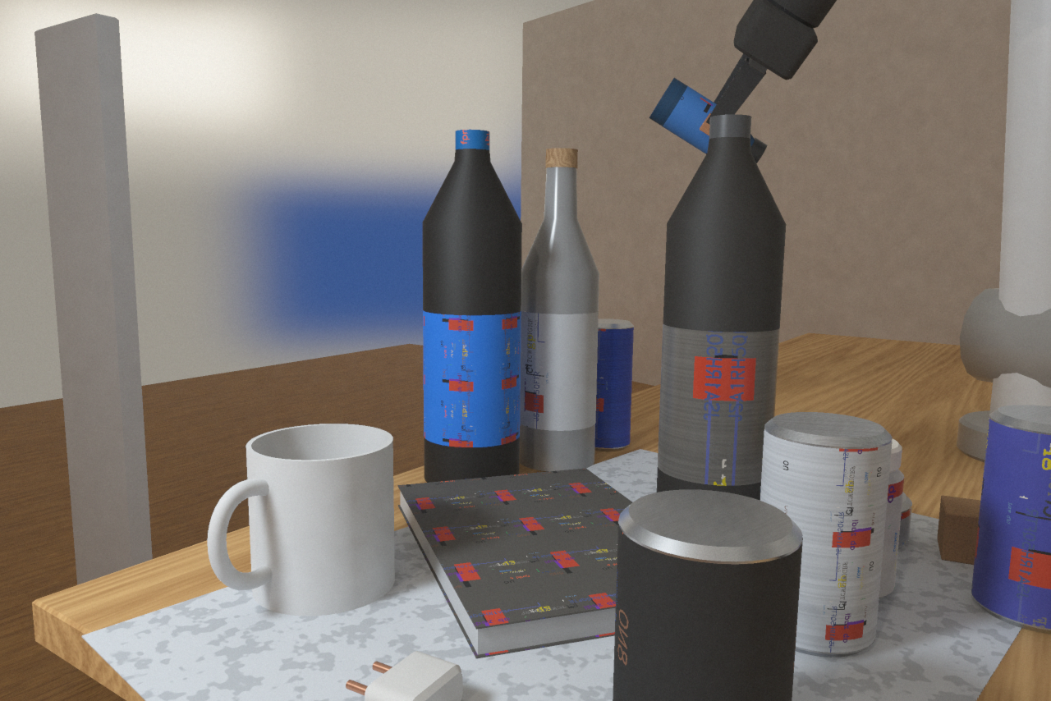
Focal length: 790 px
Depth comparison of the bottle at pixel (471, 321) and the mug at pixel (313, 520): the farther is the bottle.
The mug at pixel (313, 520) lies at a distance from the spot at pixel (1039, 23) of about 75.9 centimeters.
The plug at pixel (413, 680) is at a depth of 36.1 centimeters.
